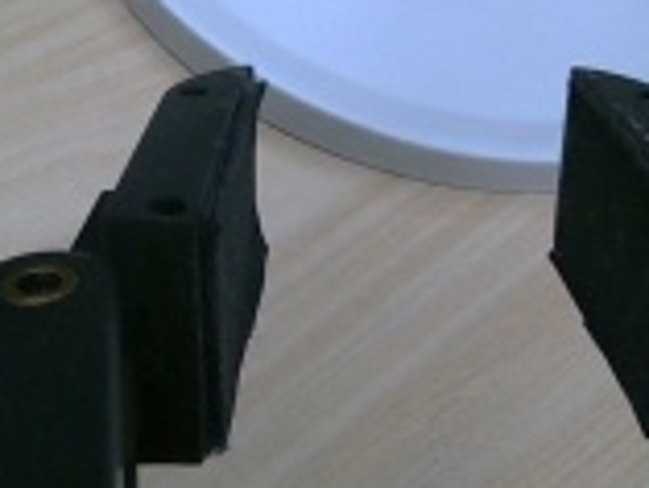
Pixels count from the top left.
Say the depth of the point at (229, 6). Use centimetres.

20.3

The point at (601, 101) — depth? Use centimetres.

9.7

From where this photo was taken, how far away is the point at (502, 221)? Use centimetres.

20.2

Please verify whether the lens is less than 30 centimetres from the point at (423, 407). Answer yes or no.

yes

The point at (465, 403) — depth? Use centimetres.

18.1

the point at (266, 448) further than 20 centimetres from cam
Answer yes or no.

no

